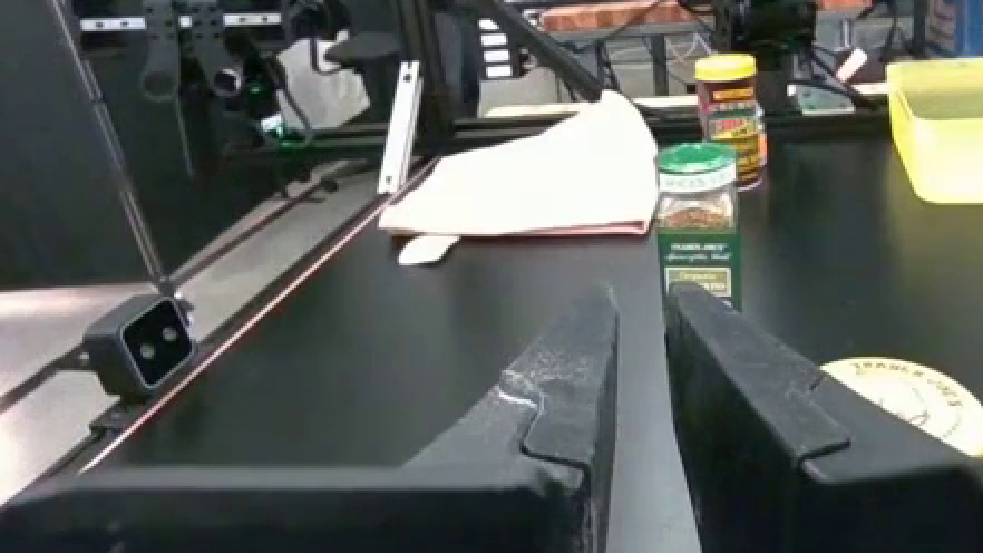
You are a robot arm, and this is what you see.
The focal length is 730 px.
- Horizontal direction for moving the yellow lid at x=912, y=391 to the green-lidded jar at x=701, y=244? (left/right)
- left
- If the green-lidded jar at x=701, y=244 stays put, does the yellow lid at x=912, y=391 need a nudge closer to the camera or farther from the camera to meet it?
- farther
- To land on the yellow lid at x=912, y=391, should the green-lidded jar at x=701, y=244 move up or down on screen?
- down
